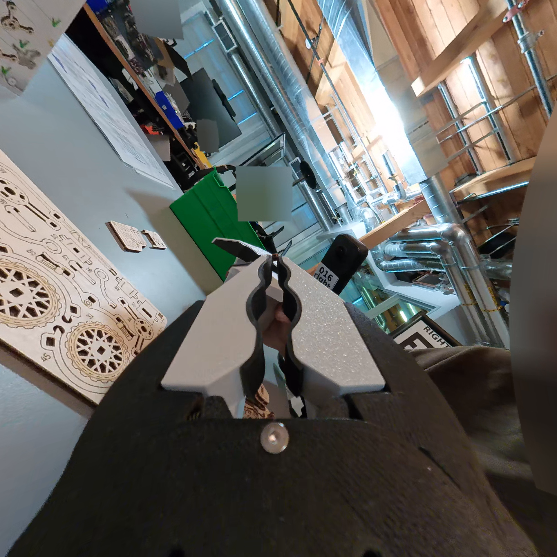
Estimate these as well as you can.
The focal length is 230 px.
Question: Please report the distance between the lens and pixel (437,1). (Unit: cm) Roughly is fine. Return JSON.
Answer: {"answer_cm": 222}

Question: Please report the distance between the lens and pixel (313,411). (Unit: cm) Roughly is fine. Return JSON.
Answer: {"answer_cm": 8}

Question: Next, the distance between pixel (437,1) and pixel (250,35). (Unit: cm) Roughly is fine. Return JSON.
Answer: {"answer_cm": 386}

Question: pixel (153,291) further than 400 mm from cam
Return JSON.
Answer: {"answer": false}

